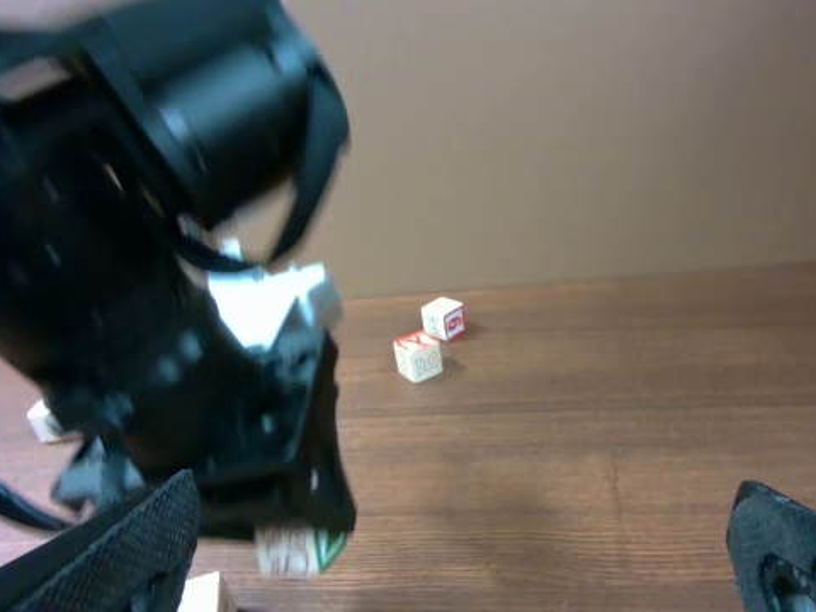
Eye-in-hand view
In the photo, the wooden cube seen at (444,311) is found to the left of the gripper.
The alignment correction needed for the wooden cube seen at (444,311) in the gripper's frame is 2.1 cm to the left and 15.2 cm down.
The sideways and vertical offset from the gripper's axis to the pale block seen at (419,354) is 4.0 cm to the left and 16.1 cm down.
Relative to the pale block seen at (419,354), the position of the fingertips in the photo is lower.
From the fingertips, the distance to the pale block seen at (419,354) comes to 37.3 cm.
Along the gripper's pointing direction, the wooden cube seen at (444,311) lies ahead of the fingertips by 40.0 cm.
